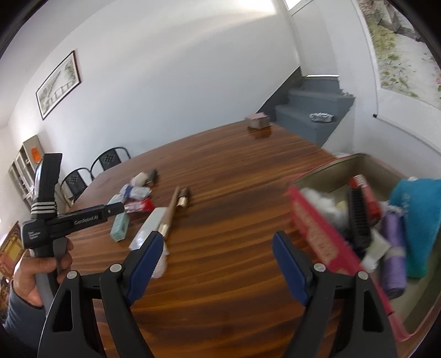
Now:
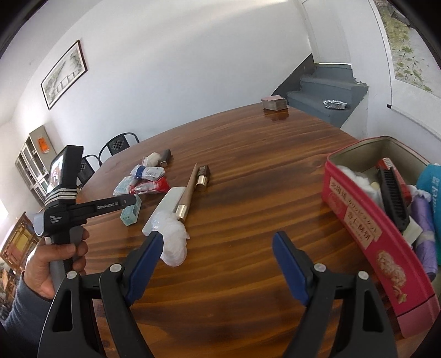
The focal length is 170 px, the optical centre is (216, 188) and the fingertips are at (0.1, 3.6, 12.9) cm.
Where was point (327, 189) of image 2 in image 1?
[292, 210]
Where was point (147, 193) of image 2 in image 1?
[135, 211]
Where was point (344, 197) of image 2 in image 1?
[306, 218]
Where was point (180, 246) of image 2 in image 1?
[160, 261]
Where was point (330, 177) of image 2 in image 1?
[294, 200]
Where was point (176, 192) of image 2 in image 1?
[159, 212]
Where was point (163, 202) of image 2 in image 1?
[148, 221]
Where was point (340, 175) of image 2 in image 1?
[302, 199]
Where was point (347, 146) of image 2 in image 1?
[317, 168]
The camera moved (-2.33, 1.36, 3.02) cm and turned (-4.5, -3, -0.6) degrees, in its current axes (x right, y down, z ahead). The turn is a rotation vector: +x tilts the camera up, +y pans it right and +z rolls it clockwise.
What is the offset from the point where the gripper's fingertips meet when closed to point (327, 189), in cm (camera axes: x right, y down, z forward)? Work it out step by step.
Same point in image 1: (292, 210)
Lens distortion: too large to triangulate
Depth by eye ~ 17.9 cm
Right of the camera ~ 13.8 cm
Down from the camera ~ 0.1 cm
Offset = (right, down, depth) - fingertips = (13.8, 0.1, 17.9) - (0.1, 3.6, 12.9) = (13.7, -3.5, 5.0) cm
Would the fingertips close on that exact spot? no
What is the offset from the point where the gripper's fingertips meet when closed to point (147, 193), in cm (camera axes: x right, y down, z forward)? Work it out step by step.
Same point in image 1: (135, 211)
Lens distortion: small
Corrected for the turn = (135, 211) rotated by (4.5, 3, 0.6) degrees = (146, 196)
Shift in y = 196 - 193 = 3 px, too small to triangulate
Depth by eye ~ 32.4 cm
Right of the camera ~ -14.0 cm
Down from the camera ~ 0.9 cm
Offset = (right, down, depth) - fingertips = (-14.0, 0.9, 32.4) - (0.1, 3.6, 12.9) = (-14.1, -2.7, 19.5) cm
Would the fingertips close on that exact spot? no
